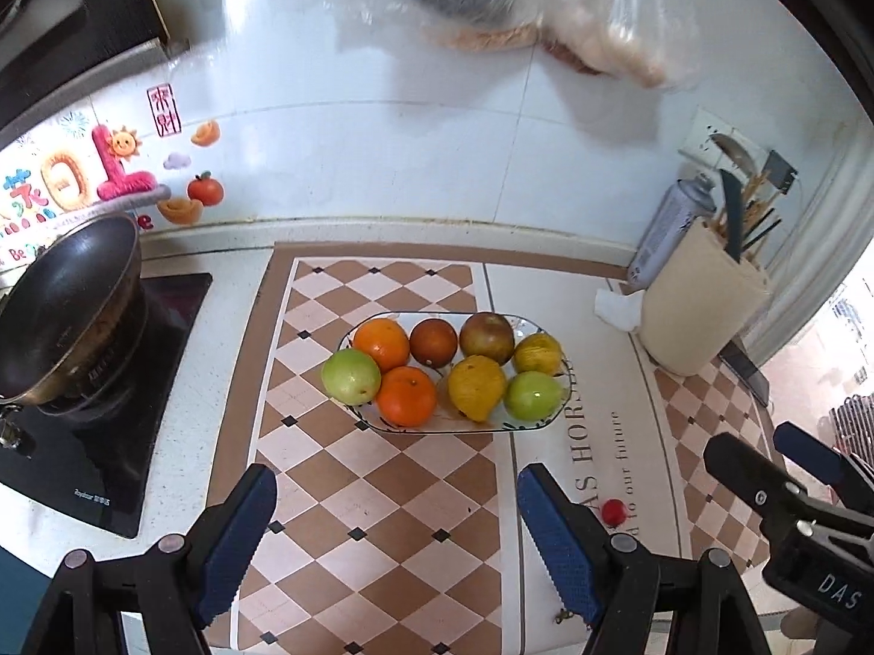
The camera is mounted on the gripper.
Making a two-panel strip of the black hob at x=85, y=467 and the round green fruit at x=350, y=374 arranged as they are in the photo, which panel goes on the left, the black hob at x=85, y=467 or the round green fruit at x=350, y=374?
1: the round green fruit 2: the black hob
2: the black hob
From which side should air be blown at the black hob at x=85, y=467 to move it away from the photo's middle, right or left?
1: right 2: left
1: right
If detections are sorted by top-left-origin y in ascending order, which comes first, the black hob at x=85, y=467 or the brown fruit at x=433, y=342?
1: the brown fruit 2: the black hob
1: the brown fruit
